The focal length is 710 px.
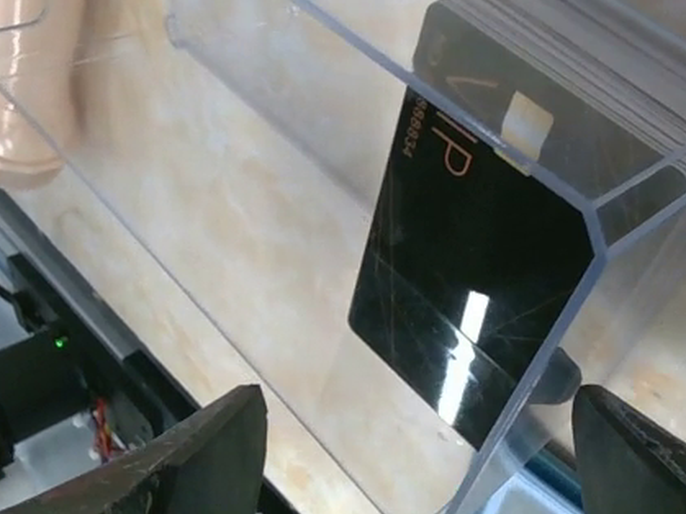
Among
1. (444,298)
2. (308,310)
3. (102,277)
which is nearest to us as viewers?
(444,298)

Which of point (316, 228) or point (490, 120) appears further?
point (316, 228)

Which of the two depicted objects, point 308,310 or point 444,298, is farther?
point 308,310

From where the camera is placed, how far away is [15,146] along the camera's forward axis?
34.0 centimetres

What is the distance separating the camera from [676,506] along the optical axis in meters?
0.081

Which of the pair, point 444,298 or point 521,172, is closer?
point 521,172

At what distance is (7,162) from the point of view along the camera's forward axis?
346 mm

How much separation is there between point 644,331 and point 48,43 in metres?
0.261

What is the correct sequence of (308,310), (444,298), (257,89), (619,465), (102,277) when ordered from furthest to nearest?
(102,277)
(308,310)
(257,89)
(444,298)
(619,465)

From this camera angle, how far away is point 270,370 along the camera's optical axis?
31.5 centimetres

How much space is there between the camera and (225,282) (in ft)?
1.034

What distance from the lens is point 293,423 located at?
1.048 feet

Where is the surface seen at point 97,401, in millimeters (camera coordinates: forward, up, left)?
(514, -102, 169)

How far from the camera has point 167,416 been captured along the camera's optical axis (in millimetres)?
441

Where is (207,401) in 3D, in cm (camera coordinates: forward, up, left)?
(39.2, -7.9, 7.2)

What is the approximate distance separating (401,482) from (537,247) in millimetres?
175

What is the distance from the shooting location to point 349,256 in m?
0.236

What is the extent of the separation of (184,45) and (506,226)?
182 mm

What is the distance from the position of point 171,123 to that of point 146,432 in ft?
0.799

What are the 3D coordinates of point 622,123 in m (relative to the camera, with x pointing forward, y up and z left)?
(0.112, 0.022, -0.046)

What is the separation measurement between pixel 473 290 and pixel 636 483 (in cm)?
4.6

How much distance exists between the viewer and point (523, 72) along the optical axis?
122 mm

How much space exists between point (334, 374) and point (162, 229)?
121mm
